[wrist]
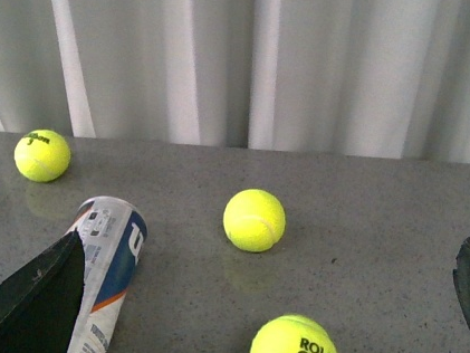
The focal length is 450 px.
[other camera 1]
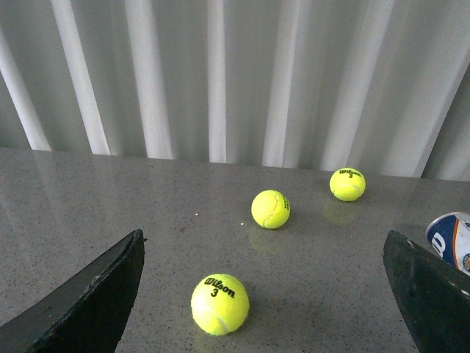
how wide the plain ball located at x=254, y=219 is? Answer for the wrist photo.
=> 0.067 m
